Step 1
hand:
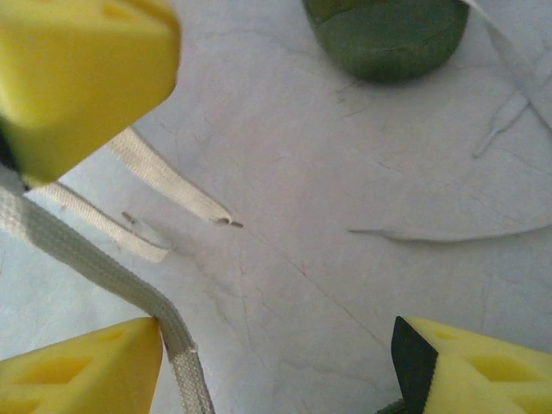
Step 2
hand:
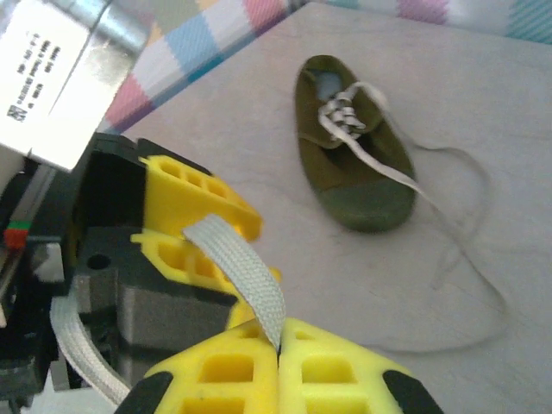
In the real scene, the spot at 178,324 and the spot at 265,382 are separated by 5 cm, point to point.
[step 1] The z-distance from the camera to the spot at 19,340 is 26 cm.
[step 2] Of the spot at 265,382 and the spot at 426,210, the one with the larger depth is the spot at 426,210.
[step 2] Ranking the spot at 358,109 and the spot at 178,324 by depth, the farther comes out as the spot at 358,109.
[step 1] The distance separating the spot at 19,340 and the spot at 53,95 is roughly 28 cm.
